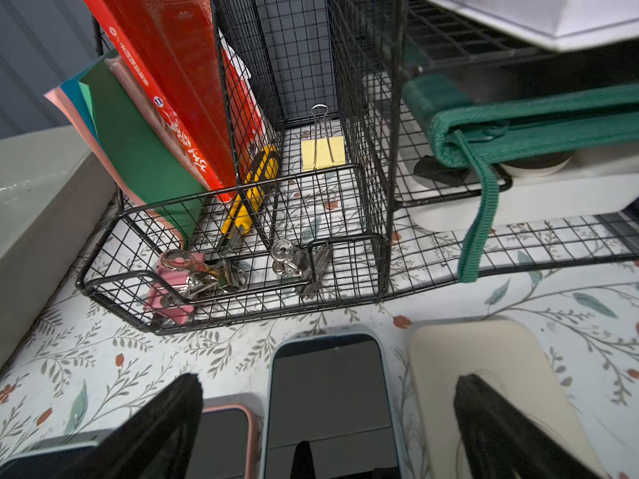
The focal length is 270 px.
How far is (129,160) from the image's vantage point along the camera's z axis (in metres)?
0.208

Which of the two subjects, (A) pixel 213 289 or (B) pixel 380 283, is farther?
(A) pixel 213 289

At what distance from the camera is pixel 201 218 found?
28.8 centimetres

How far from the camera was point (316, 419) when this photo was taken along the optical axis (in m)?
0.156

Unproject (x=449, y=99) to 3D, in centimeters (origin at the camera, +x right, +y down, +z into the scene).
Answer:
(6.6, -6.7, 13.2)

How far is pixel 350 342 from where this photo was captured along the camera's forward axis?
7.00 inches

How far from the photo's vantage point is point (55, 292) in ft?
0.881

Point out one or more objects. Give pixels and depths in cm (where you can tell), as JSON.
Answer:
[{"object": "pink-edged phone", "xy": [225, 439], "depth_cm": 15.8}, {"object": "beige slab", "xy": [490, 356], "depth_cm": 16.3}, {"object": "black wire organiser", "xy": [250, 232]}, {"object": "blue-edged phone", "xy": [328, 398], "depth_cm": 16.1}]

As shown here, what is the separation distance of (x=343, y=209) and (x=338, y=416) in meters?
0.161

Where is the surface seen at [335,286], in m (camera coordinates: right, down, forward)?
(0.013, 0.034, 0.213)

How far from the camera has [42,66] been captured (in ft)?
1.177

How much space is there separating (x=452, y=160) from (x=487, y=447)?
0.379 feet

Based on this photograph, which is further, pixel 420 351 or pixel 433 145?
pixel 420 351

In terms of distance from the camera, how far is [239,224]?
0.248 meters

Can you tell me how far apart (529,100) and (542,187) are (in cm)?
7.8

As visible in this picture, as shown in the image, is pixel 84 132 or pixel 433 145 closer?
pixel 433 145

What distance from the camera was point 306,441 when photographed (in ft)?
0.493

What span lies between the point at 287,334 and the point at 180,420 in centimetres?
12.1
